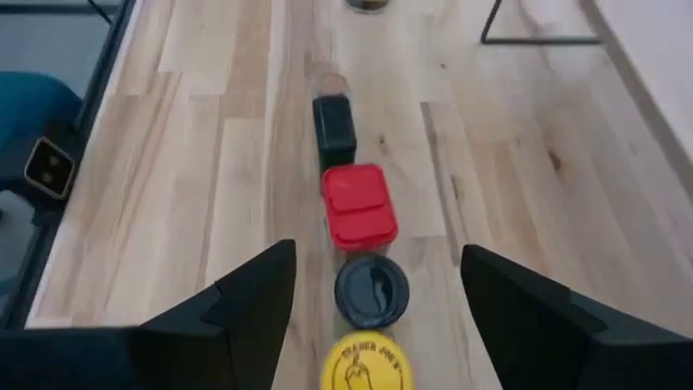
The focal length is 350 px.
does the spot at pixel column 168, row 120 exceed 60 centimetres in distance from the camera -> no
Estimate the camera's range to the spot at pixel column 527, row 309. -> 7.4 centimetres or so.
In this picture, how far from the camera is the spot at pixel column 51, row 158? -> Around 31.6 centimetres.
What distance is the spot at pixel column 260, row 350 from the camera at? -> Roughly 7.5 centimetres from the viewpoint.
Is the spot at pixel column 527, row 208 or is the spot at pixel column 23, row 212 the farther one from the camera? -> The spot at pixel column 23, row 212 lies farther out.
